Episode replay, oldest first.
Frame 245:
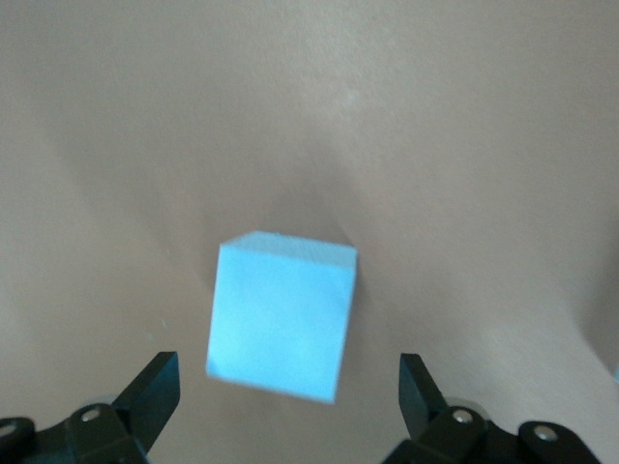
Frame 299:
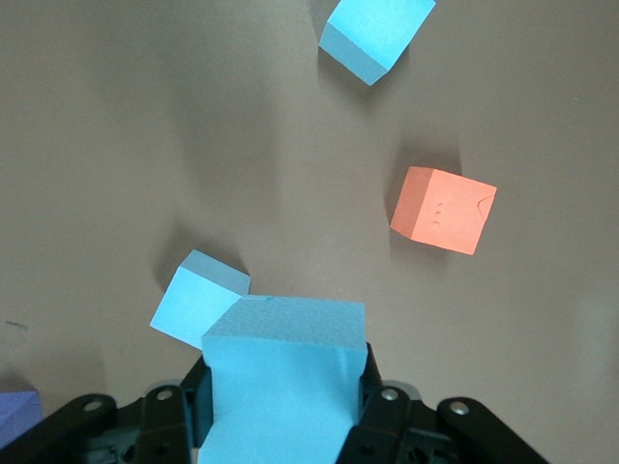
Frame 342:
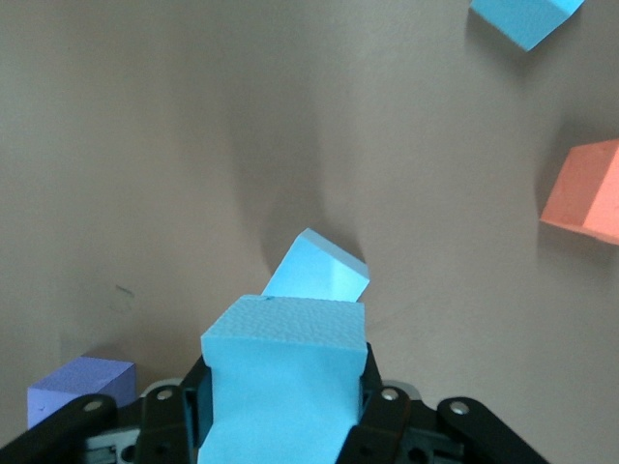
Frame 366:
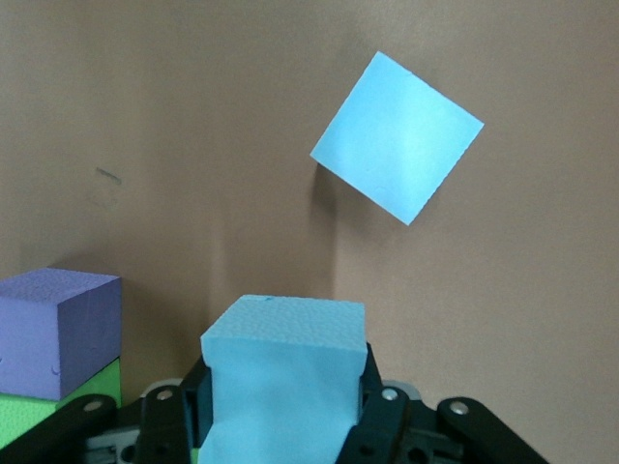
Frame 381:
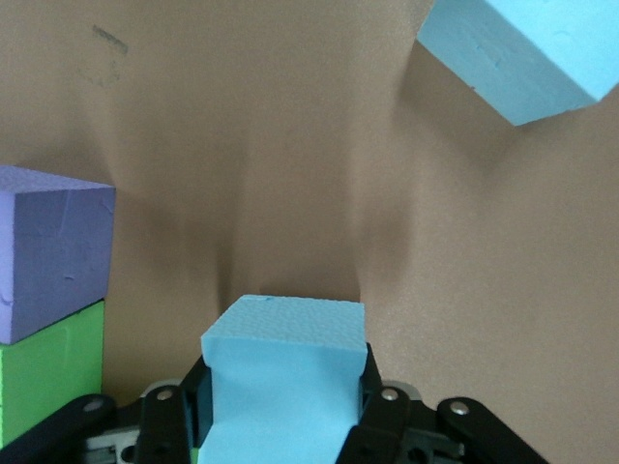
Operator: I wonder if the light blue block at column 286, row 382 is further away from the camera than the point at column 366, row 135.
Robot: no
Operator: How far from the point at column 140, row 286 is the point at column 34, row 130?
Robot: 96 mm
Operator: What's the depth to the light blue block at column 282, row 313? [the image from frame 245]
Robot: 163 mm
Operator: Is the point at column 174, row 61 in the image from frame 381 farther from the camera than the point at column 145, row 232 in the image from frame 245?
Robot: no
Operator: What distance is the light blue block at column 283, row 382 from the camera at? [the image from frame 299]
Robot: 130 mm
